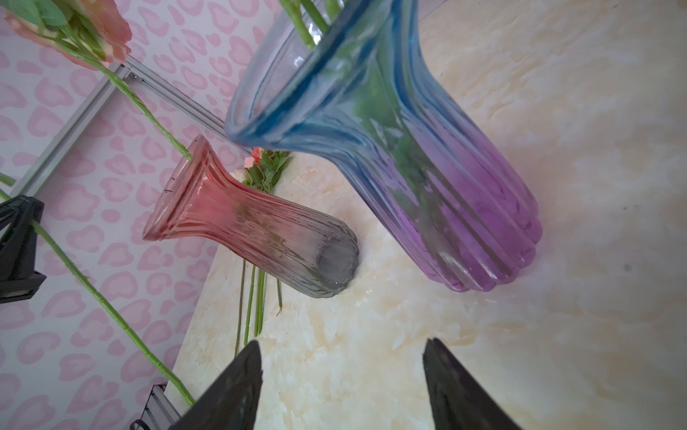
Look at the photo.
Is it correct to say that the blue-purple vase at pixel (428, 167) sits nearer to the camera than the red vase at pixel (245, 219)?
yes
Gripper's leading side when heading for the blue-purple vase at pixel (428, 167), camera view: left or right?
right
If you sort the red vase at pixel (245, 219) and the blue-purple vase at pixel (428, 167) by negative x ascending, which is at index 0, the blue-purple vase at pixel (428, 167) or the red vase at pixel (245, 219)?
the blue-purple vase
